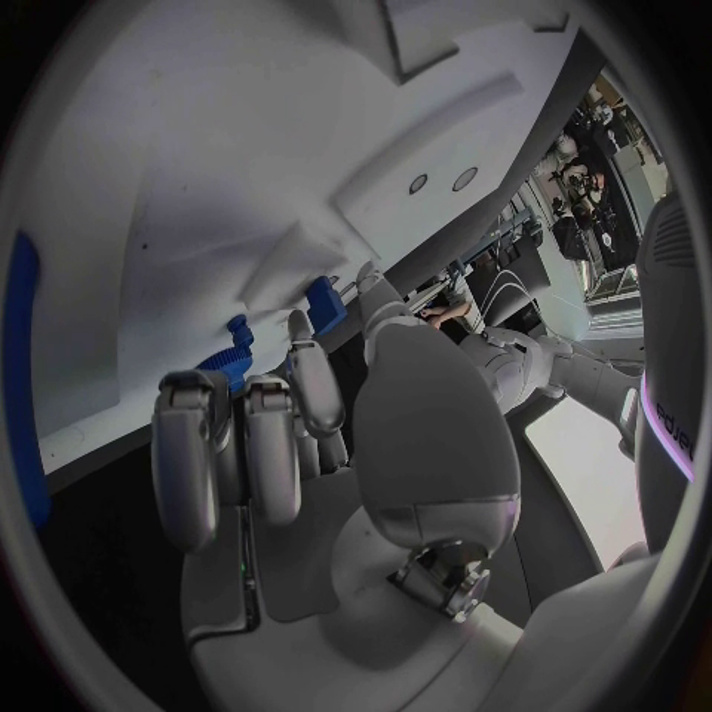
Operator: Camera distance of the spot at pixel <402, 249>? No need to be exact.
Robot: About 18 cm
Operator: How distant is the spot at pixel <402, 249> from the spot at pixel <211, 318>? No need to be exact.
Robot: About 17 cm
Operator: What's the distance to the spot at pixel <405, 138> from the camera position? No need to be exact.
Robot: About 6 cm
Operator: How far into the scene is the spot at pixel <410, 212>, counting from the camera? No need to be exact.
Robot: About 12 cm
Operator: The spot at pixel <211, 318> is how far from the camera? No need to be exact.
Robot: About 10 cm
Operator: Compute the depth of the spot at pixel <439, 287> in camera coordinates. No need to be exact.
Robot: About 145 cm
